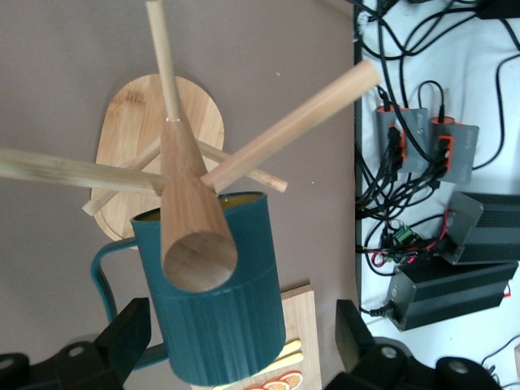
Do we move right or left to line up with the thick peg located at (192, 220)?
The answer is left.
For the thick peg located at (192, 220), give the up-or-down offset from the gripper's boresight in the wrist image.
Shift 0.060 m up to line up.
